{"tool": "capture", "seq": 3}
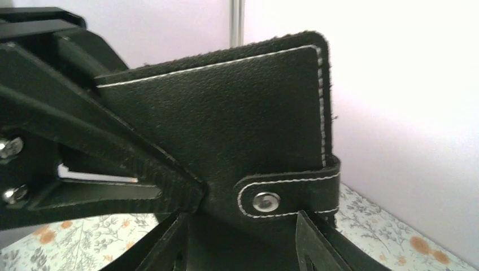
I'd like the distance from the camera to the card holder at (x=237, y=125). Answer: About 7.8 cm
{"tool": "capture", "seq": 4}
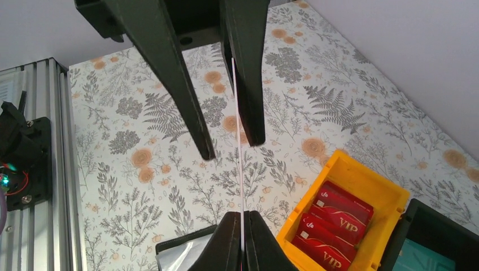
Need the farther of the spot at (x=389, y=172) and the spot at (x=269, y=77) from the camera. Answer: The spot at (x=269, y=77)
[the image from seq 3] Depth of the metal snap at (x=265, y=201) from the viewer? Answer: About 8.8 cm
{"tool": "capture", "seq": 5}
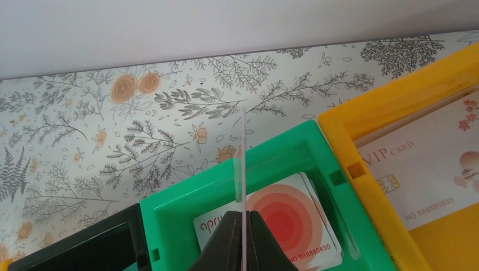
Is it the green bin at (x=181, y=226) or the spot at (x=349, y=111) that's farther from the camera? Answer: The green bin at (x=181, y=226)
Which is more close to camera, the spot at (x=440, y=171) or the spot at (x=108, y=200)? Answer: The spot at (x=440, y=171)
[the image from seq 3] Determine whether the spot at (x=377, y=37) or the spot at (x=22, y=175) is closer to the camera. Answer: The spot at (x=22, y=175)
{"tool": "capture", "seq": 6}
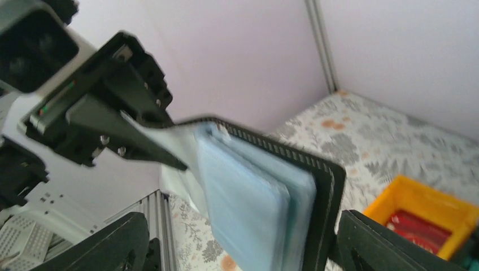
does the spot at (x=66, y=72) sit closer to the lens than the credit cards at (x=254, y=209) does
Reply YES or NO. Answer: NO
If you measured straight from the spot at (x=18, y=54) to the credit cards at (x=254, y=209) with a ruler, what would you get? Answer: About 14.2 cm
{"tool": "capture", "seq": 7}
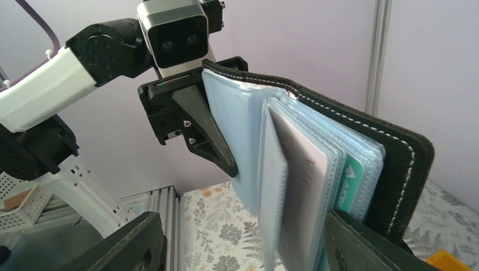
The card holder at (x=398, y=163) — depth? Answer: About 7.9 cm
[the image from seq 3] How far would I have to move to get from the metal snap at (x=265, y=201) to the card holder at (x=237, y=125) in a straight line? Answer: About 3.1 cm
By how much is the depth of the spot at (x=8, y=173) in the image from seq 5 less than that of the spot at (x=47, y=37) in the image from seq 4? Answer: 26.1 cm
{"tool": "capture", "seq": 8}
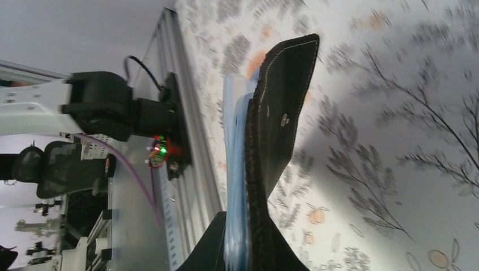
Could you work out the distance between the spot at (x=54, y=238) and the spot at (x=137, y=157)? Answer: About 224.8 cm
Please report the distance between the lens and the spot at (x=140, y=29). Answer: About 59.0 cm
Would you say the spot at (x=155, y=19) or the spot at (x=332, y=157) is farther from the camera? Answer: The spot at (x=155, y=19)
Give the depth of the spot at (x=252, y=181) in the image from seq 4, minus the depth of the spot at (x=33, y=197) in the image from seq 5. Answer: 14.1 cm
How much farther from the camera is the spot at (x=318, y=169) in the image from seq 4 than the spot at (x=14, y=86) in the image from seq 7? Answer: 14.1 cm
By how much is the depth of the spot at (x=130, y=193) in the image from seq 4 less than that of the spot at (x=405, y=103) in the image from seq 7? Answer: 26.5 cm
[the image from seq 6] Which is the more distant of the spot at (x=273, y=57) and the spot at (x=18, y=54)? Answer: The spot at (x=273, y=57)
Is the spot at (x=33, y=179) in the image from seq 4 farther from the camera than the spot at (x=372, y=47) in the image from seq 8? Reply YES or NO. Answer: YES
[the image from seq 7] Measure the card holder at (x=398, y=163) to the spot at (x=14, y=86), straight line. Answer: About 42.7 cm
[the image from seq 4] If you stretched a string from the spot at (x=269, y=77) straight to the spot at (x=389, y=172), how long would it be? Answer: About 32.4 cm
